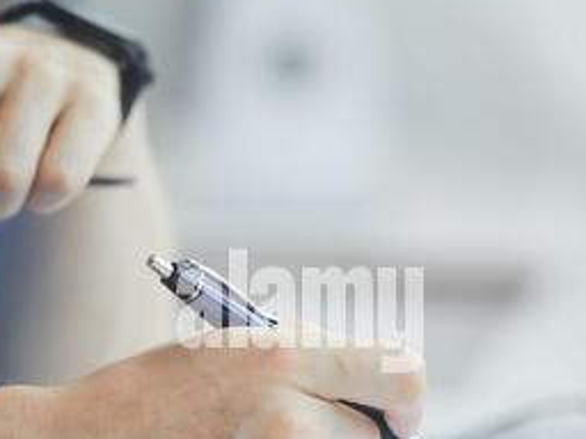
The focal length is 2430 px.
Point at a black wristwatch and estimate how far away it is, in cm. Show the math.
Position in the image: (92, 40)
Endpoints: (19, 3), (152, 81)
Size in pixels = sqrt((152 - 19)**2 + (81 - 3)**2) = 154 px
Real size ~ 6.4 cm
Depth = focal length * real size / size in pixels = 2430 * 6.4 / 154 = 101.0 cm
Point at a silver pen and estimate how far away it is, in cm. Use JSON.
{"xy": [248, 314], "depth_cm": 81.6}
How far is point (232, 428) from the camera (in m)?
0.79
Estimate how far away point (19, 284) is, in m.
1.09
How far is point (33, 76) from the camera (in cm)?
90.2
